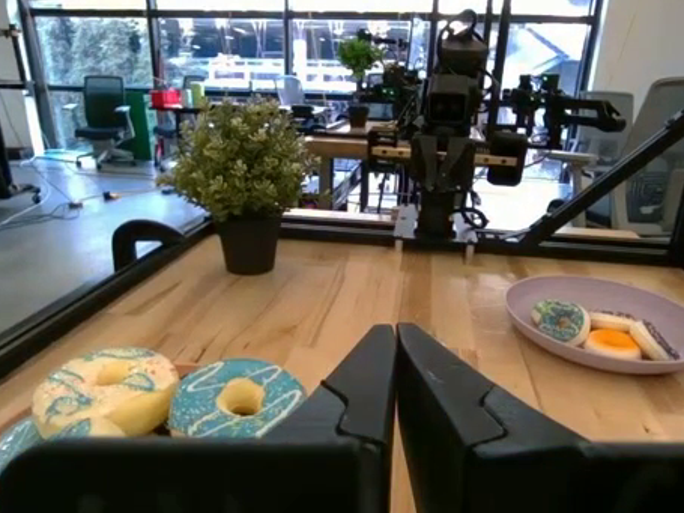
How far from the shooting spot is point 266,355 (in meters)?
0.454

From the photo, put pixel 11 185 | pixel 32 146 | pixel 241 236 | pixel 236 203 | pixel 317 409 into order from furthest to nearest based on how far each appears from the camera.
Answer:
pixel 32 146 > pixel 11 185 > pixel 241 236 > pixel 236 203 > pixel 317 409

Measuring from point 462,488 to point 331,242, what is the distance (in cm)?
71.3

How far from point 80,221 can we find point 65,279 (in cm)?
116.6

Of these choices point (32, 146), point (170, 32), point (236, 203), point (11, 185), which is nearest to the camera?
point (236, 203)

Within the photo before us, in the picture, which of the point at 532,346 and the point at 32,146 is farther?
the point at 32,146

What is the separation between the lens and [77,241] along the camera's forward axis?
3241mm

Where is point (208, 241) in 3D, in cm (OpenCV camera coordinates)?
(-20.8, -2.3, 76.6)

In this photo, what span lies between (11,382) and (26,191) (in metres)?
3.899

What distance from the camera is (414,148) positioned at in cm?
57.0

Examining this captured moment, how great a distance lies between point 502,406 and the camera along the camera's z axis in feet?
0.218

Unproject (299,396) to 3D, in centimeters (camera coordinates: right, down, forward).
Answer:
(-2.5, 8.4, 29.1)

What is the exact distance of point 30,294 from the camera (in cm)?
247.1

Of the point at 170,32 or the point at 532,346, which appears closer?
the point at 532,346

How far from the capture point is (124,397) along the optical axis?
0.279 m

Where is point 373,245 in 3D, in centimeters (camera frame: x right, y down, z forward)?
(5.0, -1.6, 75.9)

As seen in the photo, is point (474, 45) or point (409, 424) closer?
point (409, 424)

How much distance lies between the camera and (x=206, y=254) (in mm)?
707

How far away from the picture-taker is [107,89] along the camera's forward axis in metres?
4.375

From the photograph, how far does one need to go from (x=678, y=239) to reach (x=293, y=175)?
565 mm

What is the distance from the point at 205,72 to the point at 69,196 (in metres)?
1.509

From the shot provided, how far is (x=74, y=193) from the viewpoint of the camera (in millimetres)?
4089

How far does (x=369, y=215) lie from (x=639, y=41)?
3.781 metres
